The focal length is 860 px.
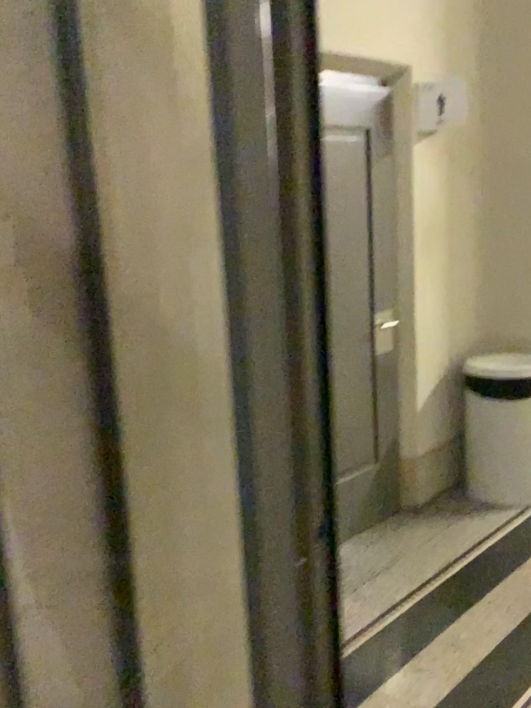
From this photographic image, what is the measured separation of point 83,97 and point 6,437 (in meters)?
0.63

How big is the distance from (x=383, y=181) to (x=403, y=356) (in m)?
0.85

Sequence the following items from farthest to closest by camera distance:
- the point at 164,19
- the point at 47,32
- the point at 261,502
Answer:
the point at 164,19 → the point at 47,32 → the point at 261,502

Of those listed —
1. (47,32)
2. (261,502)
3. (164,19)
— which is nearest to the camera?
(261,502)

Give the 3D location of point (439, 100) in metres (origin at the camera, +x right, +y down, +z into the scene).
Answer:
(0.87, -1.26, 4.33)

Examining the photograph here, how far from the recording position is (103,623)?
170 cm

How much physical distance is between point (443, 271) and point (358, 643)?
215 cm

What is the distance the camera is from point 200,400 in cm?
180

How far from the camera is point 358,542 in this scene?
4.11 metres

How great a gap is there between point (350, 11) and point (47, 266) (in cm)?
259

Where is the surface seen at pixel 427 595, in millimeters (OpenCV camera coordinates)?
(665, 988, 3473)

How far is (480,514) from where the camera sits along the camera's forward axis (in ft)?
14.3

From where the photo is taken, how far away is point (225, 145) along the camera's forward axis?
110 cm

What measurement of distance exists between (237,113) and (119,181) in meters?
0.63

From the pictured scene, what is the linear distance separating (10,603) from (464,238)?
3807 mm

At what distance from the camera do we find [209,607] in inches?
76.6

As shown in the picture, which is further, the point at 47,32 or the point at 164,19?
the point at 164,19

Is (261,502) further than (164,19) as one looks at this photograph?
No

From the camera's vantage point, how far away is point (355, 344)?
4044mm

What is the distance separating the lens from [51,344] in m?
1.51

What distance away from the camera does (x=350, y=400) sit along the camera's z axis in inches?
160

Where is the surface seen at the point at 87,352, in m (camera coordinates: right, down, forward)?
(-0.32, 0.00, 1.57)
